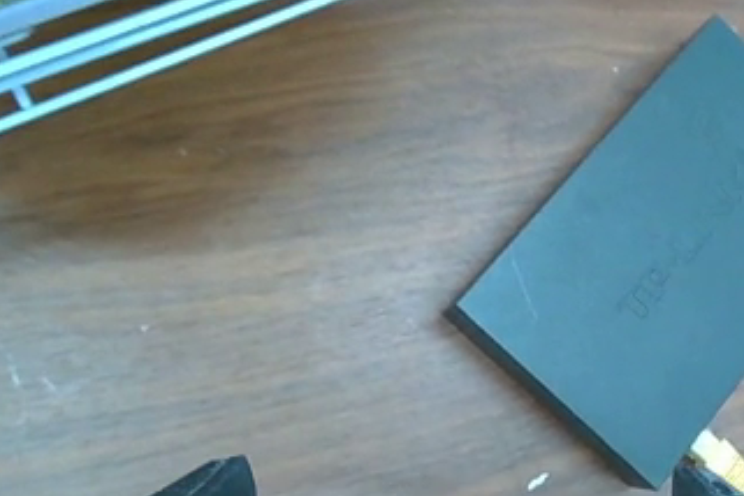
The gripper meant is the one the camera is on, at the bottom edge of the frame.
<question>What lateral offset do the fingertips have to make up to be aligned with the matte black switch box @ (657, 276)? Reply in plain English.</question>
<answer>Something like 6.4 cm right.</answer>
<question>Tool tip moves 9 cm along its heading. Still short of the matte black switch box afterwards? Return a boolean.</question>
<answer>True</answer>
